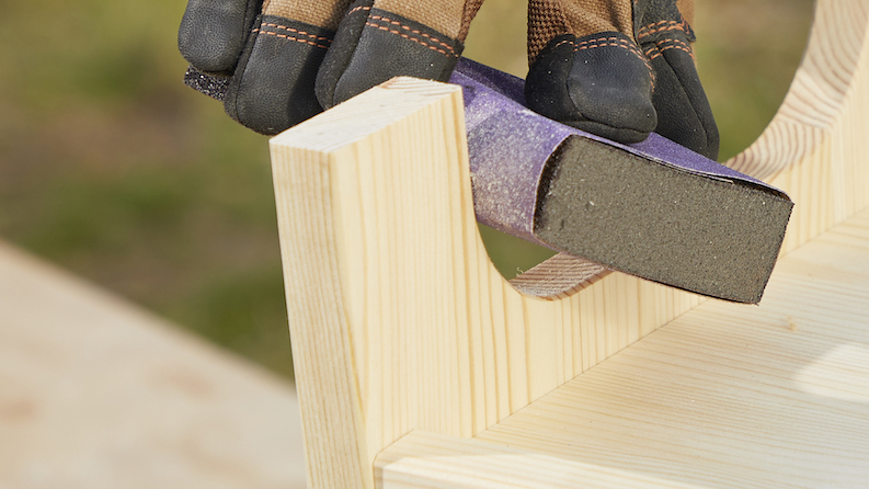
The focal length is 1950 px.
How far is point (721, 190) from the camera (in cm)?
40.0
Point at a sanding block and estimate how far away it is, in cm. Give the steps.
Position in the image: (610, 196)
Edges: (190, 69), (774, 259)
Apparent size = √((774 - 190)² + (259 - 69)²) = 614 px
True size ≈ 12.5 cm
Distance = focal length × true size / apparent size = 1950 × 12.5 / 614 = 39.7 cm
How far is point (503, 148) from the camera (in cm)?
39.5
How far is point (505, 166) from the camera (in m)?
0.392
